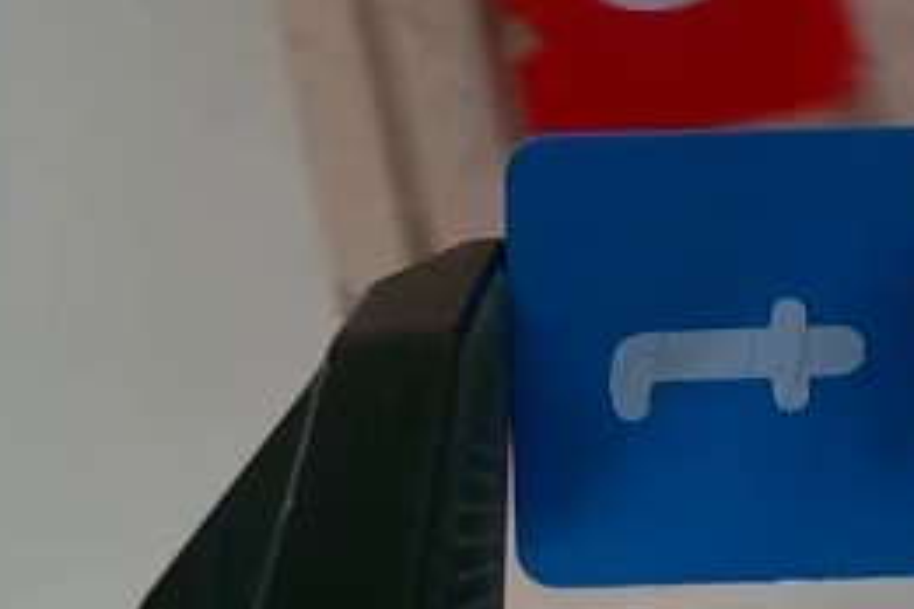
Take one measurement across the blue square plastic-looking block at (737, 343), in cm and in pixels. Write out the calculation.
Physical size: about 3.1 cm
Edges: (732, 135), (744, 580)
Size in the image = sqrt((744 - 732)^2 + (580 - 135)^2) = 445 px
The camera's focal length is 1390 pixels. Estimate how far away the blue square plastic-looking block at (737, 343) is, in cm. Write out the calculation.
Distance = focal length * physical size / size in the image = 1390 * 3.1 / 445 = 9.7 cm
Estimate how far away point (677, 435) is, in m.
0.095
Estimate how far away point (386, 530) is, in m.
0.065
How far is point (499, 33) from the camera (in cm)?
11.9
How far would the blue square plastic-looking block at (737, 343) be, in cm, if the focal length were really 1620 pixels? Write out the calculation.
Distance = focal length * physical size / size in the image = 1620 * 3.1 / 445 = 11.3 cm
